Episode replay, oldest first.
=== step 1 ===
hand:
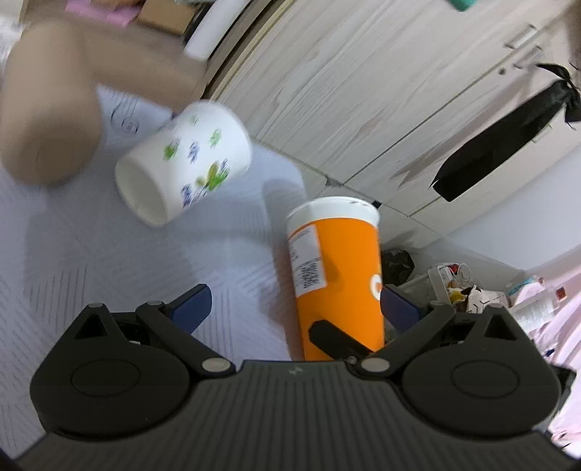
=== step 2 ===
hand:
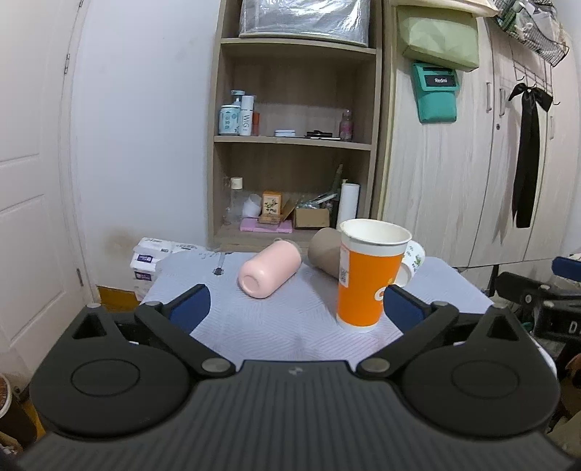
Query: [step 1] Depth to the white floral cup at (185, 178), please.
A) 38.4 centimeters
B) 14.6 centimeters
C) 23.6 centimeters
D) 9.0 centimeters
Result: B)
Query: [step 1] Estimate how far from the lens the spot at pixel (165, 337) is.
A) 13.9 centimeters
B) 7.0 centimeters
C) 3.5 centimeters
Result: B)
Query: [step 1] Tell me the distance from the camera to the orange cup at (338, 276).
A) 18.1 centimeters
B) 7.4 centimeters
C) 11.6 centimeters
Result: A)
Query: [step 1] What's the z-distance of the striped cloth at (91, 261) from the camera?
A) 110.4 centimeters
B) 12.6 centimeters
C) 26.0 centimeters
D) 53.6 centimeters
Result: B)
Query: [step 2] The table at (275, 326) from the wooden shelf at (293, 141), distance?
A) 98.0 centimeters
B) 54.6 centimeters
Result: B)
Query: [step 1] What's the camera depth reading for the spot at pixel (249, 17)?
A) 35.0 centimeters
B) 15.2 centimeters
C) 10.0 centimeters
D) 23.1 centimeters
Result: A)
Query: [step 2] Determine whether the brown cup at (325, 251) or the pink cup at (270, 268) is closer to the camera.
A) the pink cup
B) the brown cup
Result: A)
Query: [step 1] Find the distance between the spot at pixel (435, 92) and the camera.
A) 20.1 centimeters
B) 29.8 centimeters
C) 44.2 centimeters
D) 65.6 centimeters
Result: C)
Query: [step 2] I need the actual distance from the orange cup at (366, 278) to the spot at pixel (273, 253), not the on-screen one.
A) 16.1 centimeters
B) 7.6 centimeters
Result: A)
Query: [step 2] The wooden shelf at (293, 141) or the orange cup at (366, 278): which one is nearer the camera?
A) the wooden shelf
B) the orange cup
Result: B)
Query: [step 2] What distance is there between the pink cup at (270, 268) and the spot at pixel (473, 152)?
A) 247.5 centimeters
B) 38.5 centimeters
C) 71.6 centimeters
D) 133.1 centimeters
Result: C)
